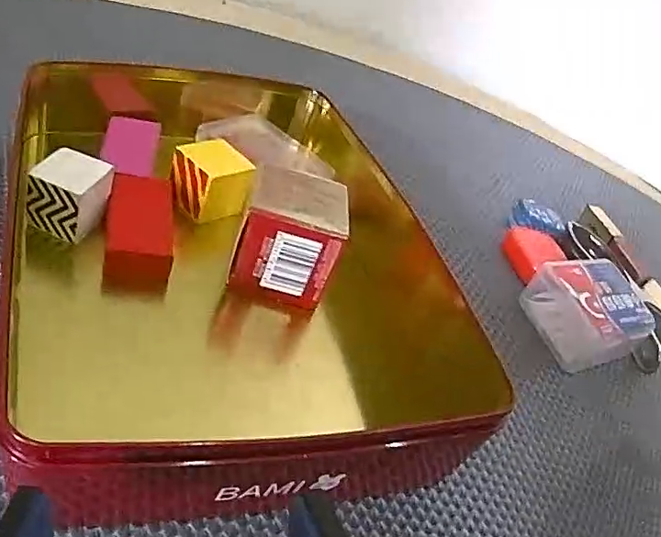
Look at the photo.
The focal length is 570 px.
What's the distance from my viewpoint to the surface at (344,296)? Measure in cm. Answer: 28.1cm
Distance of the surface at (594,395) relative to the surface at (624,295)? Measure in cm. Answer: 7.3cm
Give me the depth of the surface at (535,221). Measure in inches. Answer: 15.7in
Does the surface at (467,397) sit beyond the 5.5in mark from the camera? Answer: yes
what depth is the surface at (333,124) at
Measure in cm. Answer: 32.9cm
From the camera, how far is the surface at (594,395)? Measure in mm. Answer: 315mm
